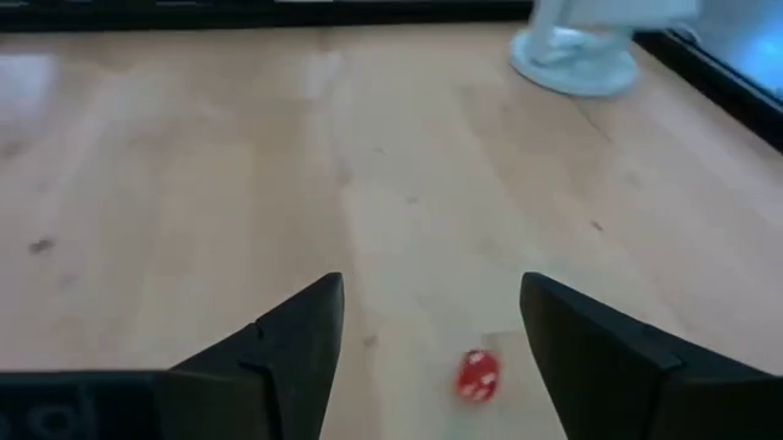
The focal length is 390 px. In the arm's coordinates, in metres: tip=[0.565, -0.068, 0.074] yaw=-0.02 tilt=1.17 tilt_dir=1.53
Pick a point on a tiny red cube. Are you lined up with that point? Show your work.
Tiny red cube: at (477, 375)
Where the gripper would land if it went straight down: (411, 385)
Offset right in the image ≈ 0.025 m
Offset up in the image ≈ 0.002 m
Image right, in the arm's axes = (cos(yaw), sin(yaw)) = (cos(-0.02), sin(-0.02)) = (1.000, -0.020)
Image up, in the arm's axes = (-sin(yaw), cos(yaw)) = (0.020, 1.000)
Move = offset right · image right + offset up · image up = 0.025 · (1.000, -0.020) + 0.002 · (0.020, 1.000) = (0.025, 0.002) m
Goal = tip + move = (0.565, -0.068) + (0.025, 0.002) = (0.590, -0.066) m
Length of the move = √(0.025² + 0.002²) = 0.025 m
Lined up (within 0.02 m)? 0.025 ≥ 0.02, so no
